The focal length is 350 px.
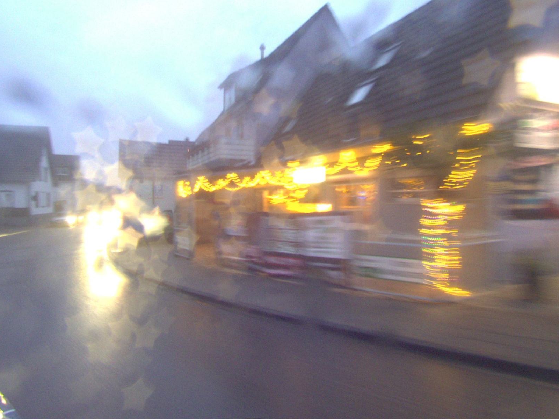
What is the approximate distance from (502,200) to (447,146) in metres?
1.29

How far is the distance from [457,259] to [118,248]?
1456 centimetres

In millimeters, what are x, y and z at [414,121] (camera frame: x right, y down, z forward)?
(2555, -1625, 6813)

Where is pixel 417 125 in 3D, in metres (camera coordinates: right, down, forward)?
(2.30, -1.38, 6.01)

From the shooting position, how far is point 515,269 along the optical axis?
6270mm

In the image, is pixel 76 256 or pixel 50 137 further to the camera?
pixel 50 137

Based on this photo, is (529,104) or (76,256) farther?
(76,256)

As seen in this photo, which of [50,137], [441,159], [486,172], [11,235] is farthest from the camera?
[50,137]

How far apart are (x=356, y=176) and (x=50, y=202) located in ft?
136

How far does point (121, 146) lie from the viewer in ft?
68.9

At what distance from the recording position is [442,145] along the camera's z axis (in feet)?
19.3

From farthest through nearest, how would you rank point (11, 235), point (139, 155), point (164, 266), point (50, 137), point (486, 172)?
point (50, 137) > point (11, 235) > point (139, 155) > point (164, 266) > point (486, 172)

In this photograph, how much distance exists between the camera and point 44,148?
3490 cm

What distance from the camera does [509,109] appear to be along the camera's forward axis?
605cm

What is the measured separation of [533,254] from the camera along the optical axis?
18.2 feet

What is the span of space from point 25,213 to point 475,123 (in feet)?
121

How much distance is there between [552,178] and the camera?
6.54m

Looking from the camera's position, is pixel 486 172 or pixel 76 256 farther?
pixel 76 256

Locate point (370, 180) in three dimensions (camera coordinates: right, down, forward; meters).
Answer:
(2.21, -0.70, 8.67)

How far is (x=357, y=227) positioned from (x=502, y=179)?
8.10 feet

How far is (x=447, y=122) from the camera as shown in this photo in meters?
6.17

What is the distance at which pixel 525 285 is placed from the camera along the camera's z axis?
20.9 feet

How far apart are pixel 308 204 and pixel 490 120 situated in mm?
3863
